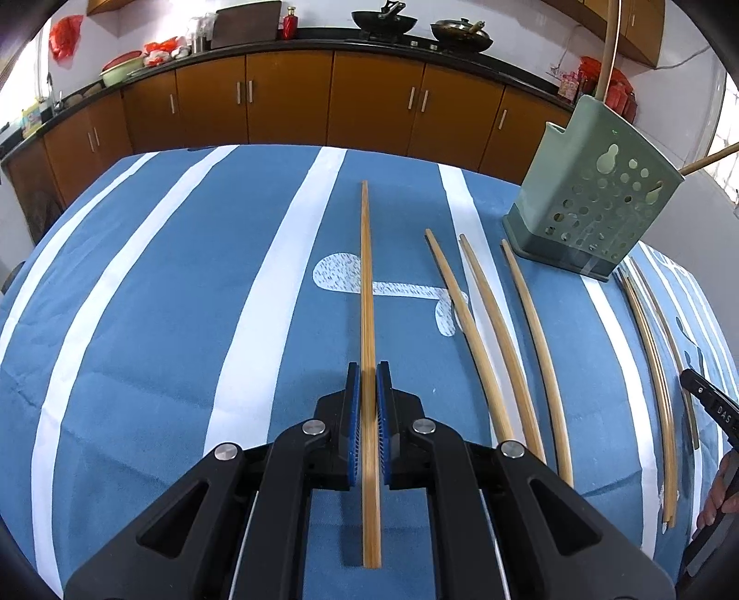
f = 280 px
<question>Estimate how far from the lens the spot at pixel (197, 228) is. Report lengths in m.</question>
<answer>Roughly 0.182 metres.</answer>
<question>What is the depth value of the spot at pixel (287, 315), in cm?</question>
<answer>Roughly 14.8 centimetres.</answer>
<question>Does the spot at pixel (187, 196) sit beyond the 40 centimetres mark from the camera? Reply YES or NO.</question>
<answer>NO.</answer>
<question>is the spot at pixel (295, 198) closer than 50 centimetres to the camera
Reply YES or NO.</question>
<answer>YES.</answer>
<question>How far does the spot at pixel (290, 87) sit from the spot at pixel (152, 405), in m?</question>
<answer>Roughly 1.291 metres.</answer>
